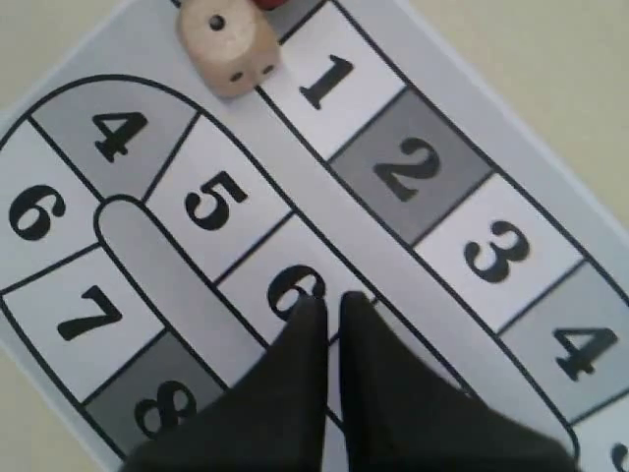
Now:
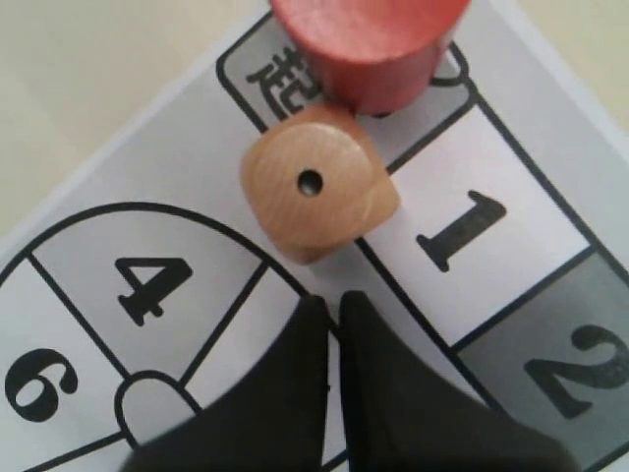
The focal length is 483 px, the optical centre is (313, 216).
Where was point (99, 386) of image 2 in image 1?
[81, 209]
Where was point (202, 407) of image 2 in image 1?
[157, 217]
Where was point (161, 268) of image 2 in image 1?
[125, 120]
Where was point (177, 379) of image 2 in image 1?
[139, 198]
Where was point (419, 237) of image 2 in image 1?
[301, 88]
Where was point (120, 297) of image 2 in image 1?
[96, 142]
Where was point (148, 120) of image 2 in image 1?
[115, 18]
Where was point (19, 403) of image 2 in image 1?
[20, 227]
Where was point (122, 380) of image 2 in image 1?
[98, 203]
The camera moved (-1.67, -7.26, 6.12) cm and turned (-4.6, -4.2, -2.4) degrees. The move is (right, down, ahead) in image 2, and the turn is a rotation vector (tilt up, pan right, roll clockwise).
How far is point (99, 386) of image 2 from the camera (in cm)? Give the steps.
Same point in image 1: (81, 209)
Lens distortion: small
Without the rotation = (81, 209) rotated by (4.6, 4.2, 2.4) degrees = (123, 162)
Parallax in y = 162 − 386 = -224 px
Pixels from centre = 162 − 216 = -54 px
Depth = (focal length × move down − pixels from centre × move ahead) ÷ parallax = (483 × (-7.26) − (-54) × 6.12) ÷ (-224) = (-3506.58 − (-330.48)) ÷ (-224) = -3176.1 ÷ (-224) = 14.2 cm
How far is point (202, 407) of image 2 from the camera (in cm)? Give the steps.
Same point in image 1: (157, 217)
Lens distortion: small
Without the rotation = (157, 217) rotated by (4.6, 4.2, 2.4) degrees = (196, 173)
Parallax in y = 173 − 407 = -234 px
Pixels from centre = 173 − 216 = -43 px
Depth = (focal length × move down − pixels from centre × move ahead) ÷ parallax = (483 × (-7.26) − (-43) × 6.12) ÷ (-234) = (-3506.58 − (-263.16)) ÷ (-234) = -3243.42 ÷ (-234) = 13.9 cm
